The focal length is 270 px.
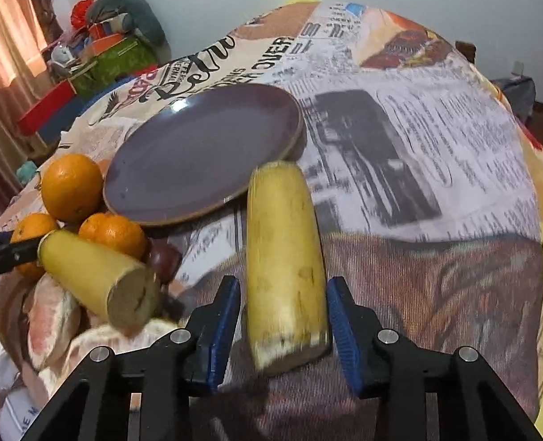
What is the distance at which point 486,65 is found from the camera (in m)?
1.00

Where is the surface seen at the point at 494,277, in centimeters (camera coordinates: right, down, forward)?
(14.0, 3.6, 12.9)

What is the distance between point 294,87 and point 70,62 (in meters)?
1.83

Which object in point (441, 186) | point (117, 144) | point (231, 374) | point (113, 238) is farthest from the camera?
point (117, 144)

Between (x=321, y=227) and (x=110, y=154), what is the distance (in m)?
0.27

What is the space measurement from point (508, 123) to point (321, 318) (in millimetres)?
300

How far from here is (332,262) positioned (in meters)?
0.15

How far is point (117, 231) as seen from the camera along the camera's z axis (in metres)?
0.16

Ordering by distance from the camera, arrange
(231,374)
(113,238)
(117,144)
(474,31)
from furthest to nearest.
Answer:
(474,31), (117,144), (113,238), (231,374)

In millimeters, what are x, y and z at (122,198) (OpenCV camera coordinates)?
(-132, -19, 218)

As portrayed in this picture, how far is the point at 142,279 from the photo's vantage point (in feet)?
0.39

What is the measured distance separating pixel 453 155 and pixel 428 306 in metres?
0.14

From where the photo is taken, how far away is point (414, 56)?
32.8cm

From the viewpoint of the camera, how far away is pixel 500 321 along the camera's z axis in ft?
0.37

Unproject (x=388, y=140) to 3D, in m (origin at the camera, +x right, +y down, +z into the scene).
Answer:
(0.095, -0.065, 0.204)

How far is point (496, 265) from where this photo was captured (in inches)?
5.23

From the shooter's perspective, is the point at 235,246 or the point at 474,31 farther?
the point at 474,31

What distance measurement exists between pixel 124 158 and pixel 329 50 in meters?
0.37

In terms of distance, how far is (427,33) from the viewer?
1.313 ft

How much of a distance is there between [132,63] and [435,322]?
1.82 metres

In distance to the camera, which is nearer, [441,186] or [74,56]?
[441,186]

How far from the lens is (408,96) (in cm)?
23.3

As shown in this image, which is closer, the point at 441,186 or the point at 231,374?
the point at 231,374
